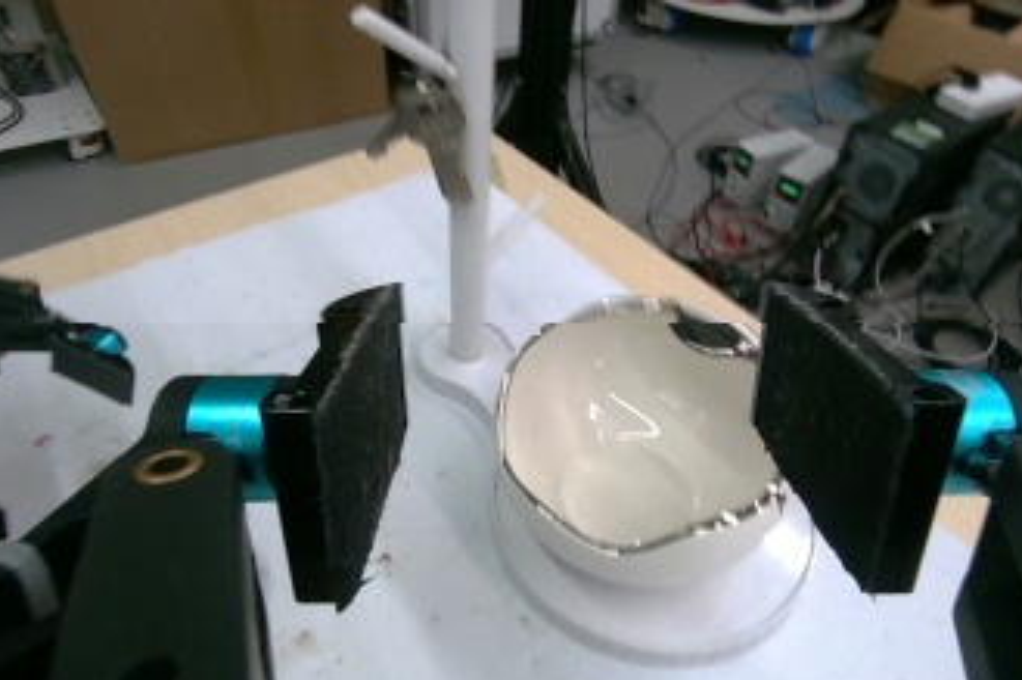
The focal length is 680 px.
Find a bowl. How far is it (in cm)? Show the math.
Position in the image: (641, 485)
Edge pixels: (639, 299), (639, 585)
Size in the image = 585 - 299 = 286 px
Physical size ≈ 12.6 cm
Distance = focal length * physical size / size in the image = 680 * 12.6 / 286 = 30.0 cm
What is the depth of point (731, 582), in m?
0.32
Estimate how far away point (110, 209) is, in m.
1.61
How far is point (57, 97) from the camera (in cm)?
178.0
